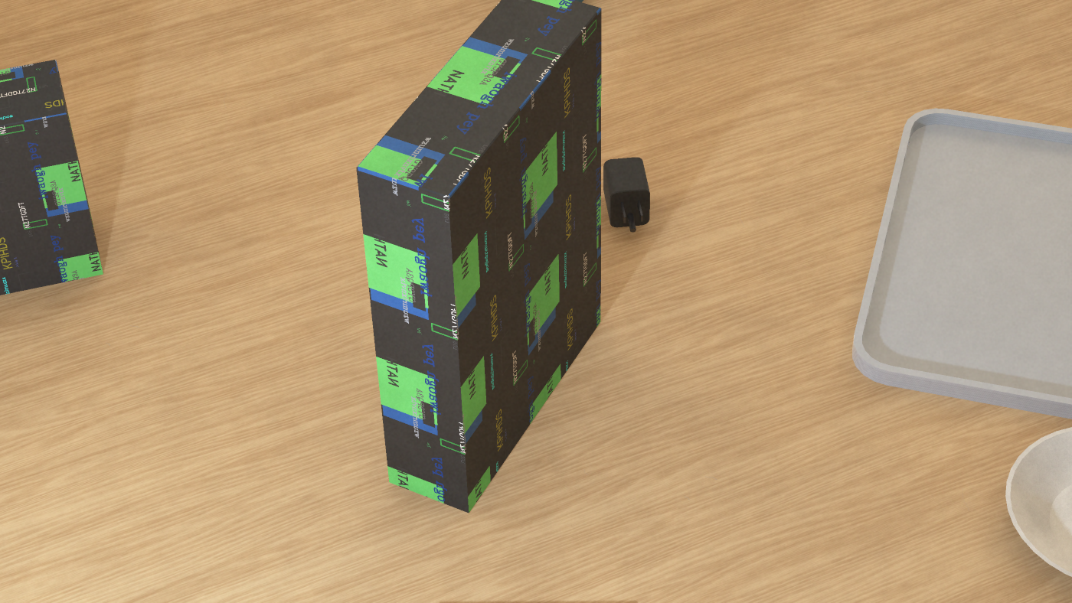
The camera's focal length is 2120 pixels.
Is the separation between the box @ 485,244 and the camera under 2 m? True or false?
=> true
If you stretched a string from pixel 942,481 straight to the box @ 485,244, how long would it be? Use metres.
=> 0.37 m
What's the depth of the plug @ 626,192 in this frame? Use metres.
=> 1.58 m
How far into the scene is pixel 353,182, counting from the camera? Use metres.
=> 1.65 m
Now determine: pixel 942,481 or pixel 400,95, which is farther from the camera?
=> pixel 400,95
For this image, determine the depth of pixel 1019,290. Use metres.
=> 1.54 m
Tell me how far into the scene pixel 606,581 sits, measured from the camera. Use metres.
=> 1.37 m
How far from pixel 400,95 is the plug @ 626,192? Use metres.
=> 0.25 m
